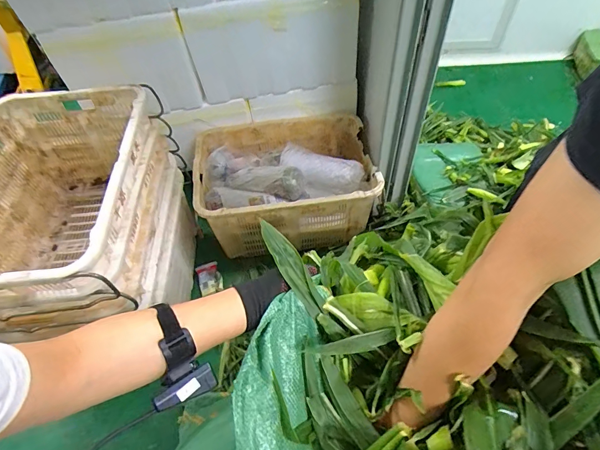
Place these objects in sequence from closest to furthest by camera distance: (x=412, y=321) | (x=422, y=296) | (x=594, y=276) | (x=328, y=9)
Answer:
(x=594, y=276) < (x=412, y=321) < (x=422, y=296) < (x=328, y=9)

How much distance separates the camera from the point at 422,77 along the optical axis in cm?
104.6

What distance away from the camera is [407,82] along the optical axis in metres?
1.067

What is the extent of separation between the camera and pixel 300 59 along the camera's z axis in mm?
1323

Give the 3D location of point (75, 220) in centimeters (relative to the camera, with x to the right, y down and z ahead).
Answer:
(-82.6, -1.7, 131.5)

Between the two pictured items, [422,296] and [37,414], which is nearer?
[37,414]

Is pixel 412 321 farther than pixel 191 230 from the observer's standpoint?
No

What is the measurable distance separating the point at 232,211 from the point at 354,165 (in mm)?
472

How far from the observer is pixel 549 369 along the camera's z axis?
34.5cm

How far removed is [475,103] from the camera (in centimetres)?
211.3

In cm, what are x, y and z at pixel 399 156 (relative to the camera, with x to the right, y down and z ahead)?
(35.4, -24.4, 127.1)

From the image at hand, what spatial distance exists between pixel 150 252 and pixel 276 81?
0.805 m

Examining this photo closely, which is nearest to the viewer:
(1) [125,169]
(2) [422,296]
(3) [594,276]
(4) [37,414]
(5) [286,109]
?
(4) [37,414]

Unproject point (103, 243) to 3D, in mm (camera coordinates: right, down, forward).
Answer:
(-436, 41, 793)

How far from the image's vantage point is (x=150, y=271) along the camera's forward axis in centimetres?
100.4

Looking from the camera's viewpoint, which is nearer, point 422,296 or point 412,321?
point 412,321

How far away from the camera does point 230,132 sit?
4.970ft

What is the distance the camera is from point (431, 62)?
3.302 ft

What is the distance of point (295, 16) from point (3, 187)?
1071 millimetres

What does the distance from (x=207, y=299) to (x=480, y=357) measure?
313mm

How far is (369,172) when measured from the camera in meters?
1.398

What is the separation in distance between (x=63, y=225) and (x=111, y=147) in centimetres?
33.8

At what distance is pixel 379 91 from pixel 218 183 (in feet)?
2.327
